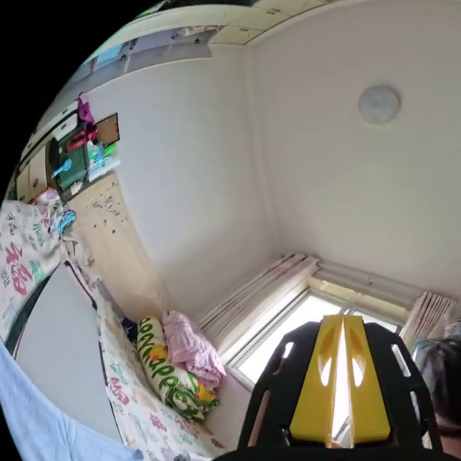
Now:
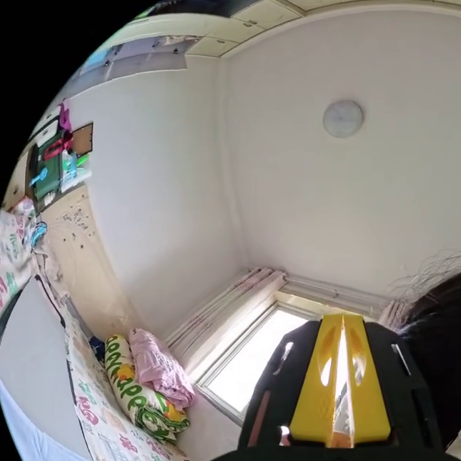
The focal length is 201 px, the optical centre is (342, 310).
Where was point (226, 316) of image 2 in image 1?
[260, 300]
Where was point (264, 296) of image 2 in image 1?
[296, 282]
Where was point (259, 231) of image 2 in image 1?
[293, 218]
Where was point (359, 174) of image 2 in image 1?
[398, 165]
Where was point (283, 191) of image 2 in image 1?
[319, 179]
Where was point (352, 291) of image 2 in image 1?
[384, 280]
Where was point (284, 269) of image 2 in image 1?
[318, 255]
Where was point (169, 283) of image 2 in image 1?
[202, 267]
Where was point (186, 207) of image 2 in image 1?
[220, 193]
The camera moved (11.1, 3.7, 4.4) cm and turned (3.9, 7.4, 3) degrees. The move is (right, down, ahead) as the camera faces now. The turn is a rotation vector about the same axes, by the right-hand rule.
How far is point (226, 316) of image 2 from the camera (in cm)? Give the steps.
Same point in image 1: (260, 300)
Lens distortion: too large to triangulate
Depth ≈ 325.7 cm
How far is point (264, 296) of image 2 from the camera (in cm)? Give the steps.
Same point in image 1: (296, 282)
Lens distortion: small
Without the rotation = (296, 282) rotated by (-3.9, -7.4, -3) degrees = (267, 298)
Shift in x = 267 - 264 = 3 px, too small to triangulate
Depth ≈ 387.9 cm
